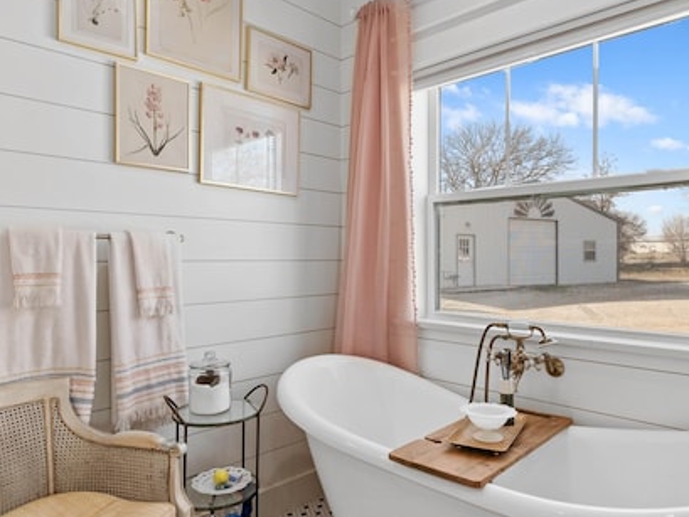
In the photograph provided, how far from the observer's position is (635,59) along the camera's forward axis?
1873mm

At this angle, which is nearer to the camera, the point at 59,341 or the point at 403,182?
the point at 59,341

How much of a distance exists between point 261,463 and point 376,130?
1.75 metres

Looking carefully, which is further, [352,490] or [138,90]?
[138,90]

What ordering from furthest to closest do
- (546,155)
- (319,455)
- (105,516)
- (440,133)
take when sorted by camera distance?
(440,133)
(546,155)
(319,455)
(105,516)

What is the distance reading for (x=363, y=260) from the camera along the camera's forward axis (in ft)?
8.19

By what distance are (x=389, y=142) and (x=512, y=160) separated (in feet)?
1.92

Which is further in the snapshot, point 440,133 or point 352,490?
point 440,133

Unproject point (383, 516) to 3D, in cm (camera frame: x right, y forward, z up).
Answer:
(13, 161, -83)

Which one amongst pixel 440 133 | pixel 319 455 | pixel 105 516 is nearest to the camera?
pixel 105 516

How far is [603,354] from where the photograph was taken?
181cm

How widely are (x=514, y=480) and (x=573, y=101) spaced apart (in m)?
1.54

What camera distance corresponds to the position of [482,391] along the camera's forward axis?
7.01ft

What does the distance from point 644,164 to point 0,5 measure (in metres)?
2.35

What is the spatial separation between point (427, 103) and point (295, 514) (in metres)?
2.18

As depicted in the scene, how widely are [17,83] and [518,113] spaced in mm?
1982

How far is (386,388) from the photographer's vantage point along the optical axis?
7.48ft

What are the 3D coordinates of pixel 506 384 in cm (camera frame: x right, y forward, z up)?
(63, 191, -49)

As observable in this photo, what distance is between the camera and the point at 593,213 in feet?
6.50

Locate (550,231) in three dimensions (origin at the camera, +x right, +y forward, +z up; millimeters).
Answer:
(893, 2111, 117)

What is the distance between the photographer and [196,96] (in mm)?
2204

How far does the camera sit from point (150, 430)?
79.0 inches

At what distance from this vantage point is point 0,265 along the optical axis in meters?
1.63
